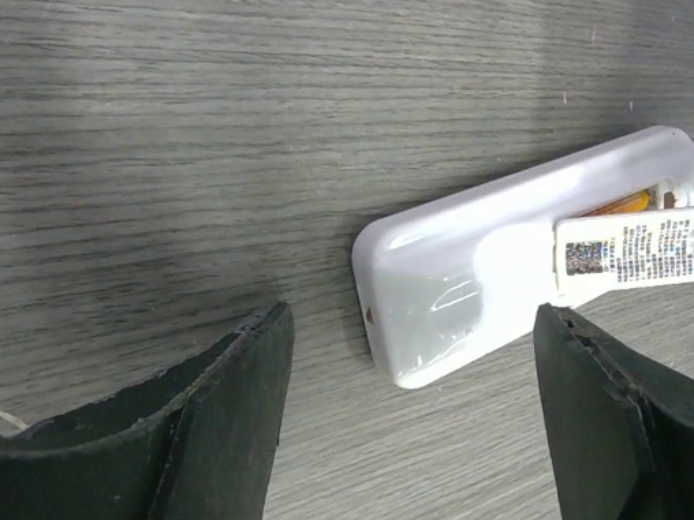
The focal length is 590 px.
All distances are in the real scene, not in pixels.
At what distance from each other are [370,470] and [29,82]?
136 millimetres

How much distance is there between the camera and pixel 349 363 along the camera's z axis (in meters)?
0.171

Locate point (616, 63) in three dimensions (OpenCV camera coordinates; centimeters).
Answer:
(9.3, -6.8, 19.0)

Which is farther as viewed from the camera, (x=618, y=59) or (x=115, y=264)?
(x=618, y=59)

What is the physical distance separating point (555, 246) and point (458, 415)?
6.8cm

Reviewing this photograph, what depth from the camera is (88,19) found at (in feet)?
0.400

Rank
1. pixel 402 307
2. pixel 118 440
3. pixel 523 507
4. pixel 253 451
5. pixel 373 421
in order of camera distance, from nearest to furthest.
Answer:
pixel 118 440
pixel 253 451
pixel 402 307
pixel 373 421
pixel 523 507

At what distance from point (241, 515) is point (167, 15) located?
0.100 meters

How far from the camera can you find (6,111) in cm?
12.1

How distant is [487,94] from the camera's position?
0.554ft

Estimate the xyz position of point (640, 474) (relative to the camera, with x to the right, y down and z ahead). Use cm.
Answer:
(4.0, 3.0, 7.7)

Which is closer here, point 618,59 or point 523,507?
point 618,59

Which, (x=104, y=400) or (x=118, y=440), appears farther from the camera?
(x=104, y=400)

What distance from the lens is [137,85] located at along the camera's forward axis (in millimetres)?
129

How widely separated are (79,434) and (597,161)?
15.7 centimetres

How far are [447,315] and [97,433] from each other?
0.098 m

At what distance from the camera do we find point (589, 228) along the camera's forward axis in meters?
0.162

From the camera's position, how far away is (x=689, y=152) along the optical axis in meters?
0.190

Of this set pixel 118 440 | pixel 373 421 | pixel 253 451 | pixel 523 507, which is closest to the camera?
pixel 118 440

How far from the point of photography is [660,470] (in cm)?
7.1

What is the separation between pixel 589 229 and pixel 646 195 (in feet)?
0.123

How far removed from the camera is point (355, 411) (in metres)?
0.176

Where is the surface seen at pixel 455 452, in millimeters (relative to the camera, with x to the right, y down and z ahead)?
(38, 66, 200)
